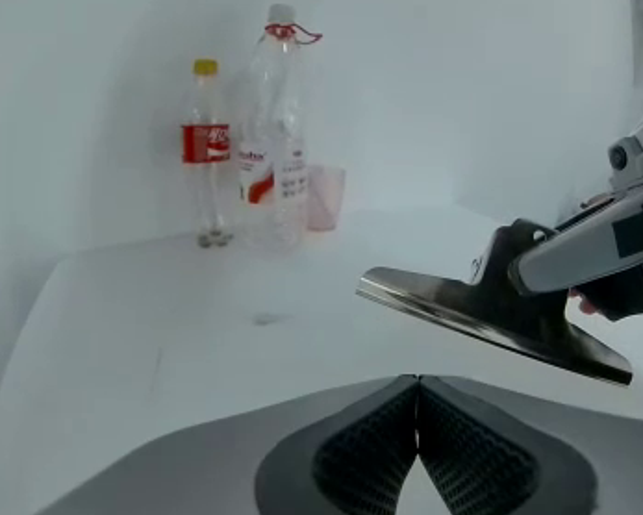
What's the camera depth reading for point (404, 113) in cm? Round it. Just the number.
48
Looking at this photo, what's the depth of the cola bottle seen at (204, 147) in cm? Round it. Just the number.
36
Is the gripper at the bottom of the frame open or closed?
The gripper is closed, with its fingertips together.
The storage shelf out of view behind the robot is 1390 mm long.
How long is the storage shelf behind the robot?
The storage shelf is 1390 mm long.
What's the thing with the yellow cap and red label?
It's an empty plastic cola bottle.
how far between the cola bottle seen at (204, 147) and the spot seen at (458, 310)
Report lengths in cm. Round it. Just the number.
36
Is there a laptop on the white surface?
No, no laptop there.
